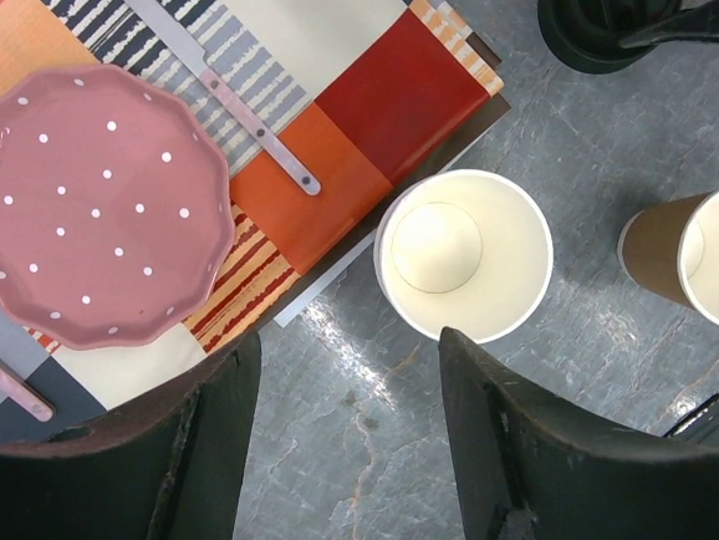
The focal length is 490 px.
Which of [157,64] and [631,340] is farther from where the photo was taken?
[631,340]

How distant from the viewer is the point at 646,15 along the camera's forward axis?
12.47 inches

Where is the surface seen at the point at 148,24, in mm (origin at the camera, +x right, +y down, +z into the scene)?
(-149, -173, 341)

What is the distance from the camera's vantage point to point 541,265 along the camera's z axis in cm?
25.2

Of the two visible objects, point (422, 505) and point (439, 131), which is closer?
point (439, 131)

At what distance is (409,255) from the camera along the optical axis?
0.333 m

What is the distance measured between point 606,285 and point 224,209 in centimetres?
28.6

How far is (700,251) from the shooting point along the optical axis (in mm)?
342

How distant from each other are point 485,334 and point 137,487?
0.688 feet

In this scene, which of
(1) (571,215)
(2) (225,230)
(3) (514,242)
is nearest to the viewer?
(3) (514,242)

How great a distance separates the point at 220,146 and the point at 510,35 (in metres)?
0.222

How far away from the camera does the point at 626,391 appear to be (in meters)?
0.375

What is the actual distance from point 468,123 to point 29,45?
0.317 metres

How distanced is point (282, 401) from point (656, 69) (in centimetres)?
36.8

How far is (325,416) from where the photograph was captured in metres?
0.375

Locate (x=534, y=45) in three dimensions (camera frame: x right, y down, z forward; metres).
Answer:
(0.125, -0.161, 0.350)

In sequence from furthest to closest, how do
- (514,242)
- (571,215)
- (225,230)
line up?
(571,215), (225,230), (514,242)

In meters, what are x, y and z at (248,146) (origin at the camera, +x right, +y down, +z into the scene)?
(-0.080, -0.089, 0.351)

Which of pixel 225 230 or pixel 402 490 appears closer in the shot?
pixel 225 230

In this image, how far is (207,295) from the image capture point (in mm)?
340

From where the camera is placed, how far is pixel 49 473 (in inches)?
1.81

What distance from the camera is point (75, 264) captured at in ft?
1.152

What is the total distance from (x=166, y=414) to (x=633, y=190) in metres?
0.374
